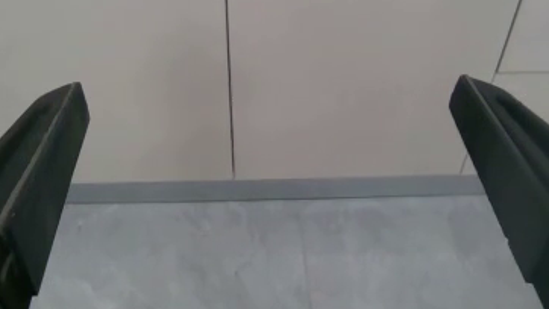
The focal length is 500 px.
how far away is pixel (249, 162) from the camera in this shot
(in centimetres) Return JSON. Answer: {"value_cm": 90.6}
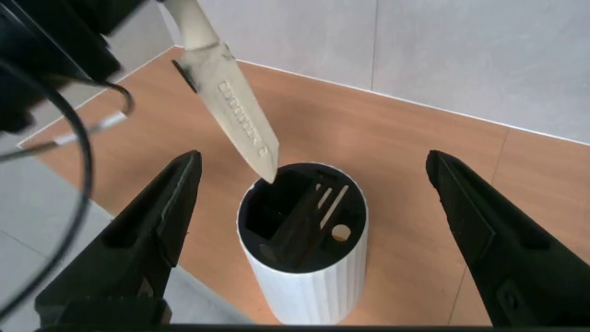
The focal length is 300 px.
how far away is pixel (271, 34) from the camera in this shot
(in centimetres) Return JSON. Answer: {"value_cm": 86.8}
